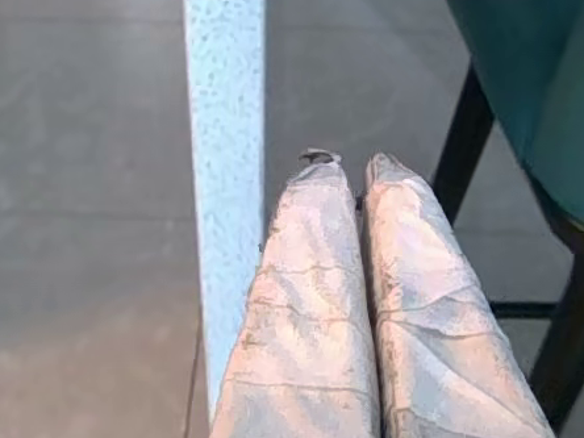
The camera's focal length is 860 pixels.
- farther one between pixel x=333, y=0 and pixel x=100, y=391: Pixel x=333, y=0.
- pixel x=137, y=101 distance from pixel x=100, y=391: 66.0 centimetres.
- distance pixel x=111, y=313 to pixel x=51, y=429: 19.8 centimetres.
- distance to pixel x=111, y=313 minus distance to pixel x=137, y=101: -39.5 centimetres.
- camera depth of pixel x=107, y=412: 106.1 centimetres.
